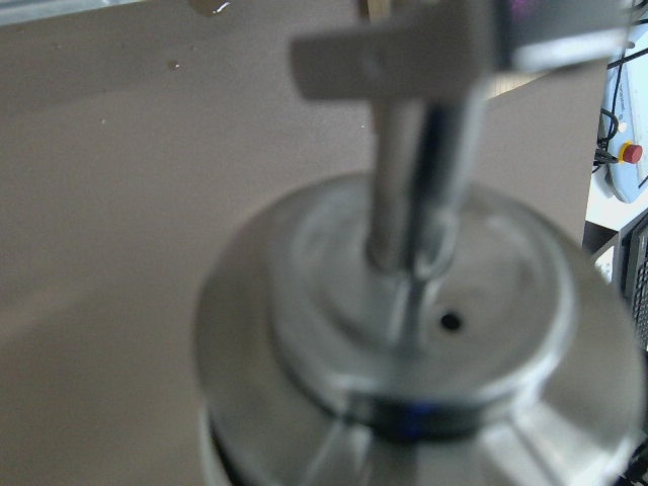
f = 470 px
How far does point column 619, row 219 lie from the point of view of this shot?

roughly 827 mm

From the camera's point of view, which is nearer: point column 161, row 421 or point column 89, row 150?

point column 89, row 150

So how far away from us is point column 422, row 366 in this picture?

roughly 138 mm

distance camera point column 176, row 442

roughly 370 mm

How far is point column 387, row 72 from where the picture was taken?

roughly 113 mm

